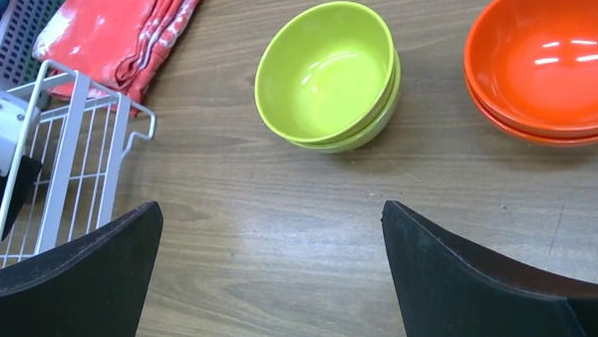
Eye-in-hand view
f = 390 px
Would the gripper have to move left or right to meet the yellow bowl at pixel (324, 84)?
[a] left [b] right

b

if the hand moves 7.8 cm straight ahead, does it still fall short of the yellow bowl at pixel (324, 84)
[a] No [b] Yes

b

